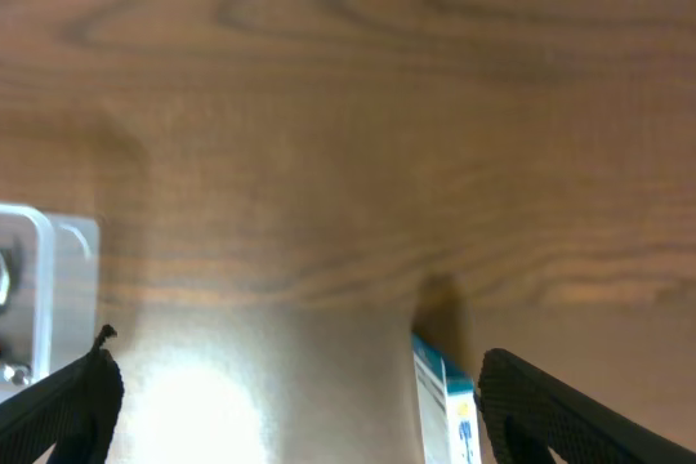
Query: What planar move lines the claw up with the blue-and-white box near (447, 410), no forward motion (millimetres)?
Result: right 106; down 168
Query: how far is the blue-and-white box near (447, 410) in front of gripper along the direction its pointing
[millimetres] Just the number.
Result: 145
